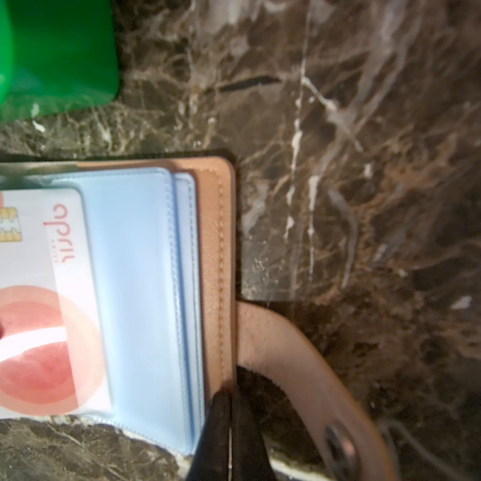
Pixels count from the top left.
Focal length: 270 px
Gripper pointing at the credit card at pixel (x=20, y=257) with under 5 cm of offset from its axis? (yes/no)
no
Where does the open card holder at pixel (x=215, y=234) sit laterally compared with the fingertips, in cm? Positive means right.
-0.4
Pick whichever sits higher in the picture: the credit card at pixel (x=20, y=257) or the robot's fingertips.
the credit card at pixel (x=20, y=257)
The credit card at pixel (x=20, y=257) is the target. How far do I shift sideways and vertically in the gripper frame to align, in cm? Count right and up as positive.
[-6.9, 4.6]
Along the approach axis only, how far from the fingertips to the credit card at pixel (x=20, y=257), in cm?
1.5
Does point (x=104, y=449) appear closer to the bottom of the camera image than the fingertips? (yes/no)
yes
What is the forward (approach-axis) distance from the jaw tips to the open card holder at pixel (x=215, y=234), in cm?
1.0
